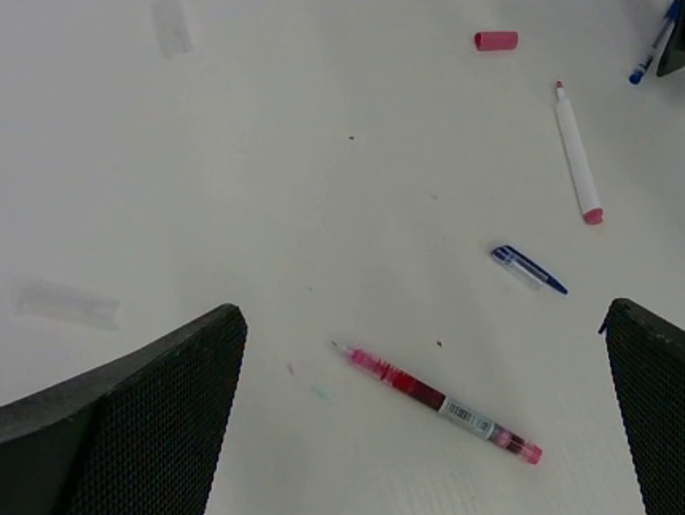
the blue pen at (507, 257) fingertip range - 231 mm
